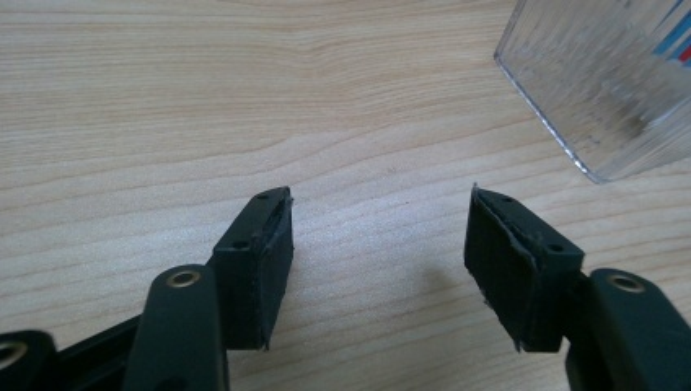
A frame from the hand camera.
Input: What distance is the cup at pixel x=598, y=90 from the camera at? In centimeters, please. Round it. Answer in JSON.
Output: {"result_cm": 12}
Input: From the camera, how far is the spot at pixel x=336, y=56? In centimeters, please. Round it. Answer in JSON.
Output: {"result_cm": 16}
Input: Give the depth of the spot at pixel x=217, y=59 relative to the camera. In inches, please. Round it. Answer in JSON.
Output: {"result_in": 6}
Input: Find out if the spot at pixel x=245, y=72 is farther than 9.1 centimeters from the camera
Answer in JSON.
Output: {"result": true}
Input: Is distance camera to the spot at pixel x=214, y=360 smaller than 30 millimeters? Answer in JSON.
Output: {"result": false}
